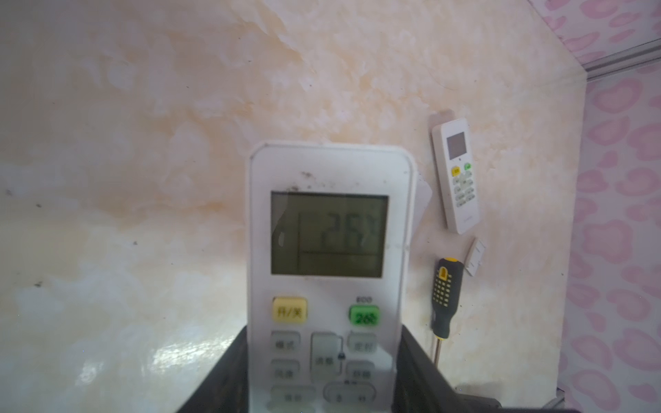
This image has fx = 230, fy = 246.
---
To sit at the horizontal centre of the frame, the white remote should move left.
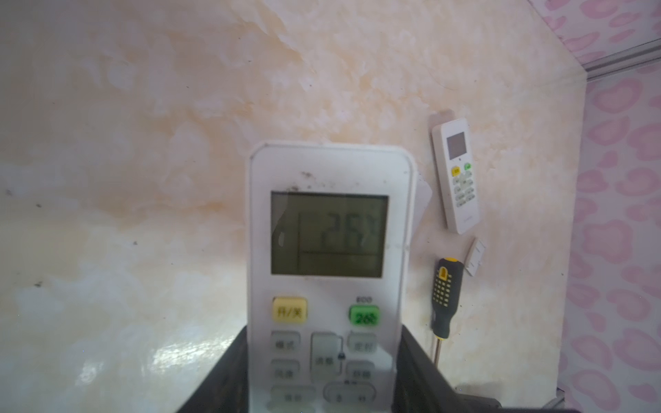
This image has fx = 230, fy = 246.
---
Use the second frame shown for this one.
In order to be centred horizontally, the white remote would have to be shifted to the left.
